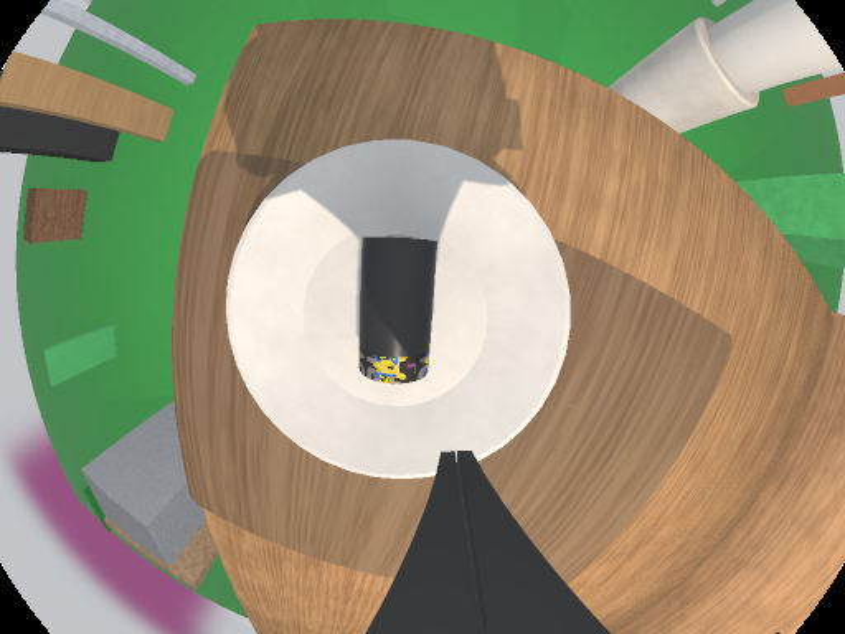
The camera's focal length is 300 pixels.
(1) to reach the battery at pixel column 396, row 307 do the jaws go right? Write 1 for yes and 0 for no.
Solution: 0
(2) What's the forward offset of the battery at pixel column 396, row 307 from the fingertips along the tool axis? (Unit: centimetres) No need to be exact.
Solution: 3 cm.
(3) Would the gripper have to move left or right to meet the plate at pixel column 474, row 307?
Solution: Right.
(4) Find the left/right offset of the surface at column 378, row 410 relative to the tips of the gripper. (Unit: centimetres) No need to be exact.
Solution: 4 cm left.
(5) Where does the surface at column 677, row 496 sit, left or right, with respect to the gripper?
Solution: Right.
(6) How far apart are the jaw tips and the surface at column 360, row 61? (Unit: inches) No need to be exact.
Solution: 8 in.
